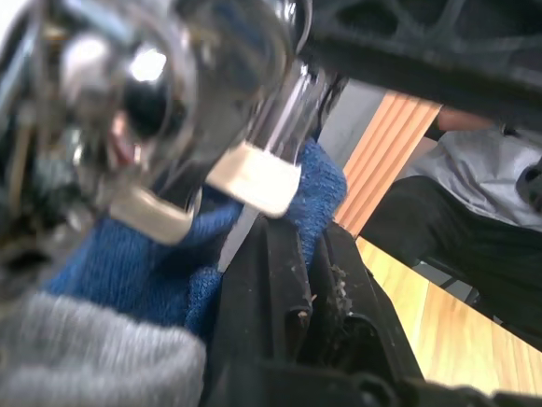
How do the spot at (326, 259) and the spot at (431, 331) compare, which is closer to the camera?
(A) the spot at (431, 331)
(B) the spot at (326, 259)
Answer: B
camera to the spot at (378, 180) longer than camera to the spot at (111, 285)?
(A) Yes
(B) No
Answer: A
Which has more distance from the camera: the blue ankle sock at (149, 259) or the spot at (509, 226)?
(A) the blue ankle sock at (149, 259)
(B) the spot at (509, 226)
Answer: B
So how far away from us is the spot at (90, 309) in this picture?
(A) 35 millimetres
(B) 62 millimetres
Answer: B
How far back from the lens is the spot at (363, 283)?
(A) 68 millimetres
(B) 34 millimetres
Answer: A
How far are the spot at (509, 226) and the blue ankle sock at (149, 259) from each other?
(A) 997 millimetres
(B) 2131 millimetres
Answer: A
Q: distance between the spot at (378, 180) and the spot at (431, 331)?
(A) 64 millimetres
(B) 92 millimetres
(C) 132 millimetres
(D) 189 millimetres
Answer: D
